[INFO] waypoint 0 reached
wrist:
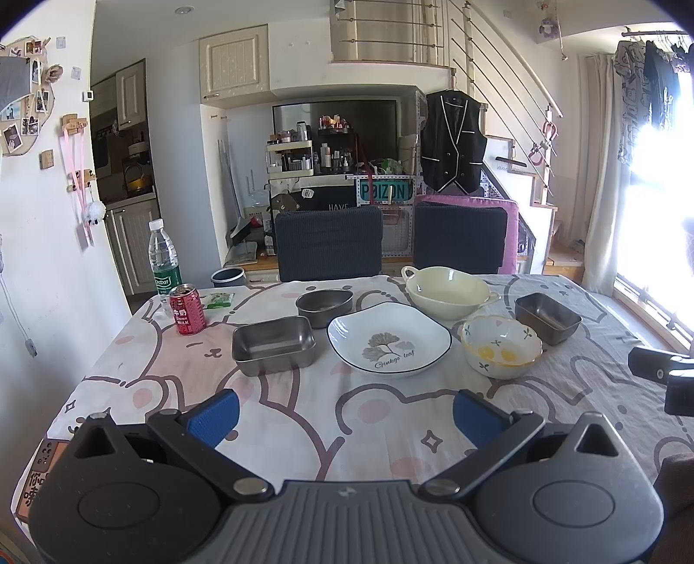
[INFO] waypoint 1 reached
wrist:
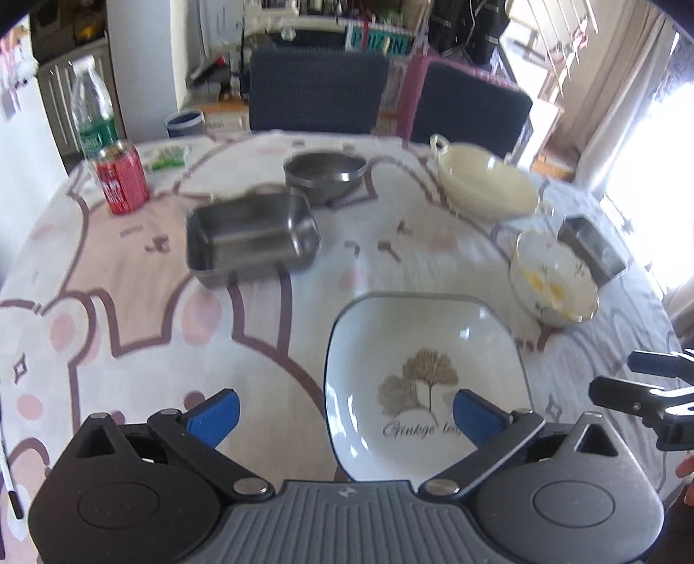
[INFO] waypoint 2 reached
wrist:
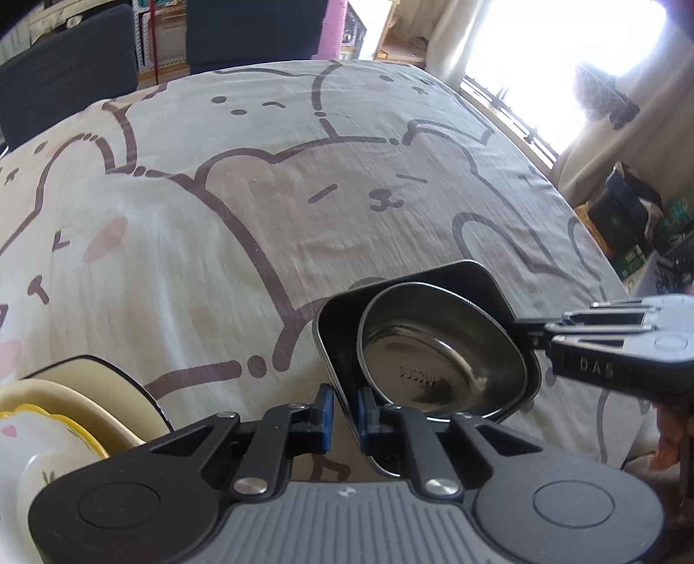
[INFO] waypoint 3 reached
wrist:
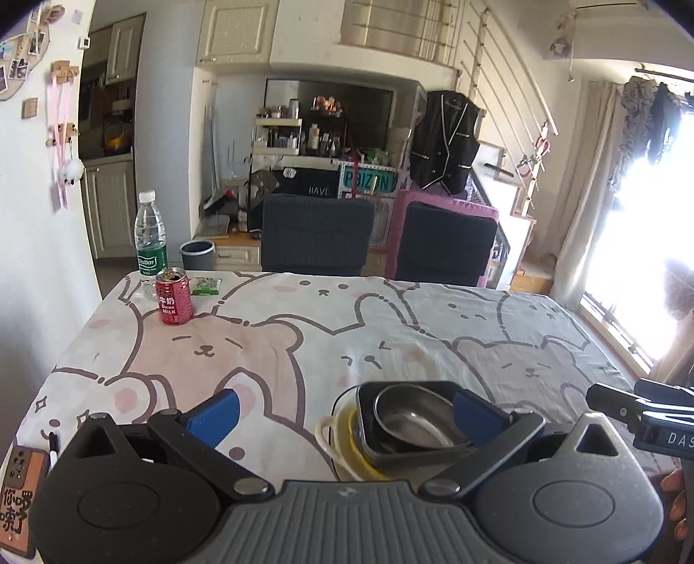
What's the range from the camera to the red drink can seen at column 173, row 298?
About 0.518 m.
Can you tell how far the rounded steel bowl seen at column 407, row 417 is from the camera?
About 0.368 m.
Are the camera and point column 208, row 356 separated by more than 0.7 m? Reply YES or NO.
NO.
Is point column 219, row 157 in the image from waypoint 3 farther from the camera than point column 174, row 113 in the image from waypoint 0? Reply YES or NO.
YES.
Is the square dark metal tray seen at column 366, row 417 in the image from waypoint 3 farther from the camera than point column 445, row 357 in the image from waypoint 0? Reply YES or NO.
NO.
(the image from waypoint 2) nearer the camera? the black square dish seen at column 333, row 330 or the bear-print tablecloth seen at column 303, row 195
The black square dish.
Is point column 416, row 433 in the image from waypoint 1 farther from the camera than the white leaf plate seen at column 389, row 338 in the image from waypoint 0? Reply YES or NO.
NO.
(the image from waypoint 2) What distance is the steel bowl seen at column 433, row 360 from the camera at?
About 0.198 m.
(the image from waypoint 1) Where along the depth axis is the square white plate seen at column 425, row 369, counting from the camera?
About 0.303 m.
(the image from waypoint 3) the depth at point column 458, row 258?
About 1.254 m.
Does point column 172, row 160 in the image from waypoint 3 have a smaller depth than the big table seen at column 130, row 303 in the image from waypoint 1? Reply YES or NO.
NO.
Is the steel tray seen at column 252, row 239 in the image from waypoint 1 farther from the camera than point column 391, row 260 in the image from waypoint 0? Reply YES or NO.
NO.
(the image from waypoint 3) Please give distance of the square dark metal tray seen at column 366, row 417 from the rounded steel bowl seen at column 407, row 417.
About 0.062 m.
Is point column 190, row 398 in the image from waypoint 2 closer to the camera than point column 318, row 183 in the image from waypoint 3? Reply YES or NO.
YES.
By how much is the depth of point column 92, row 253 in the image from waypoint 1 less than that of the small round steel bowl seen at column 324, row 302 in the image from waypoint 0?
0.348 m.
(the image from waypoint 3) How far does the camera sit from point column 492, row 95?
About 1.691 m.
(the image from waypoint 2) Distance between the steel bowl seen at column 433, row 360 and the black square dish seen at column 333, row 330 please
About 0.070 m.
